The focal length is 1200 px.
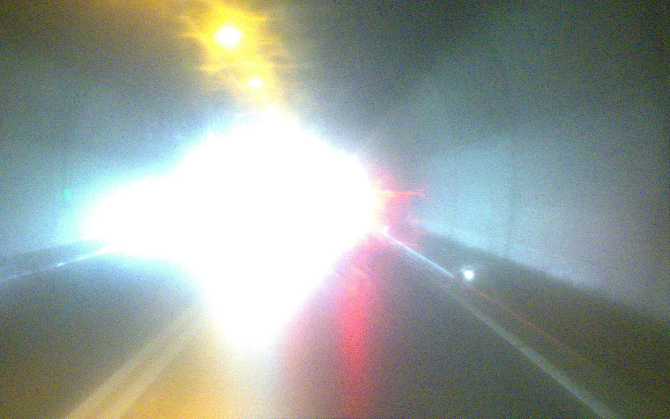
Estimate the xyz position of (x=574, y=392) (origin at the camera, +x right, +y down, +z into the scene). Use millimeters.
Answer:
(1869, 1440, 9239)

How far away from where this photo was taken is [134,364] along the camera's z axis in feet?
34.5

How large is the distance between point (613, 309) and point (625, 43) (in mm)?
3179

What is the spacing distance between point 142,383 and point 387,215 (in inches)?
664

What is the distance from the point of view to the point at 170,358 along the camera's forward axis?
35.5 ft

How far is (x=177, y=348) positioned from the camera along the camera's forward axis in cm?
1166

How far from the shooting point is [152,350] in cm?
1114

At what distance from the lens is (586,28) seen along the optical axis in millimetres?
16562

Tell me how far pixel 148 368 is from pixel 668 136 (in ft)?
19.8

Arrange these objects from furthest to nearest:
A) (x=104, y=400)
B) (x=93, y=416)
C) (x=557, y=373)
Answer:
1. (x=557, y=373)
2. (x=104, y=400)
3. (x=93, y=416)

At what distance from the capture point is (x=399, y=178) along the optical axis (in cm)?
2597

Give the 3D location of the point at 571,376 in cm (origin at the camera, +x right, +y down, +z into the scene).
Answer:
(199, 142, 998)

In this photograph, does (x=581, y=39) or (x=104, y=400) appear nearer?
(x=104, y=400)

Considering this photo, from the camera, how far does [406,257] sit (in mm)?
25907

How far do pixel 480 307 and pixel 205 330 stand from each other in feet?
14.2

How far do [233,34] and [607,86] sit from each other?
37.3ft

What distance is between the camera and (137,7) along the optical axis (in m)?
22.2

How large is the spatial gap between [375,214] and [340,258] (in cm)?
122

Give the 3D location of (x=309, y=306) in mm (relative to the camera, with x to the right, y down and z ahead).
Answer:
(-515, 2180, 25840)

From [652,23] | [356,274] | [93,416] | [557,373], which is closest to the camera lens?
[93,416]

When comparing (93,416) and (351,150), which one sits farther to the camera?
(351,150)

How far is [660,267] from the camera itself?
42.6 ft

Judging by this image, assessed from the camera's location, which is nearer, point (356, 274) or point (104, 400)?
point (104, 400)
